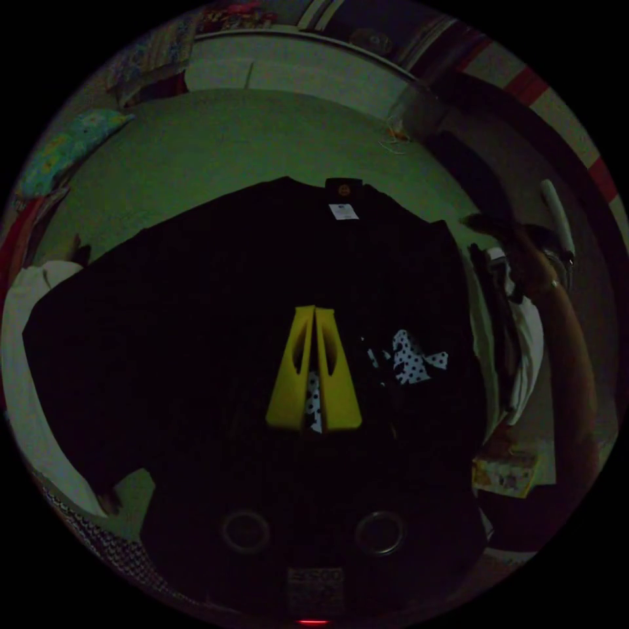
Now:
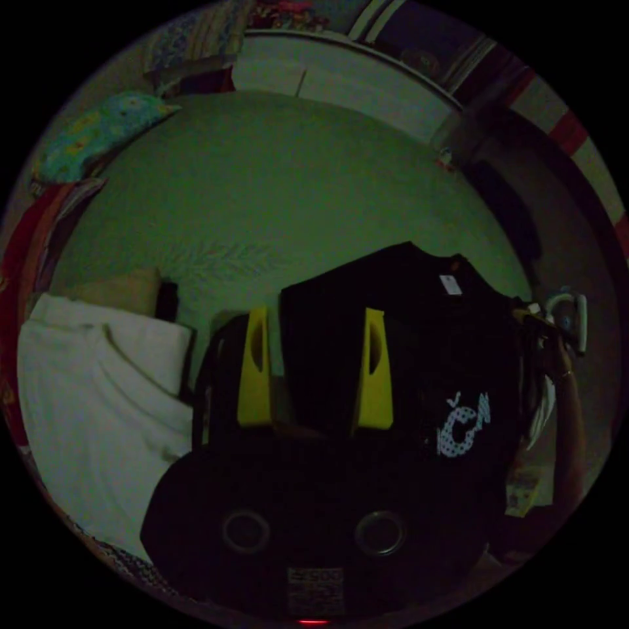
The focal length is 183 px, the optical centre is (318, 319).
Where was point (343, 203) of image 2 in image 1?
[236, 166]
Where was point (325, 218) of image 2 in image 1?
[211, 180]
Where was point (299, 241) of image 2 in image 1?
[180, 203]
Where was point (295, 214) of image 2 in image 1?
[186, 183]
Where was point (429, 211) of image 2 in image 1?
[352, 164]
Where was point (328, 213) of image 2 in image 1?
[216, 176]
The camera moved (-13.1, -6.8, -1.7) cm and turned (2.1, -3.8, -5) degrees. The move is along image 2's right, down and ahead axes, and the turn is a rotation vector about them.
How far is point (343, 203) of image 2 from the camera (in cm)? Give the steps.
Match in image 1: (236, 166)
Lens distortion: too large to triangulate
Depth by eye ≈ 24.4 cm
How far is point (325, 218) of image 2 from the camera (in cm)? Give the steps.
Match in image 1: (211, 180)
Lens distortion: too large to triangulate
Depth by eye ≈ 22.4 cm
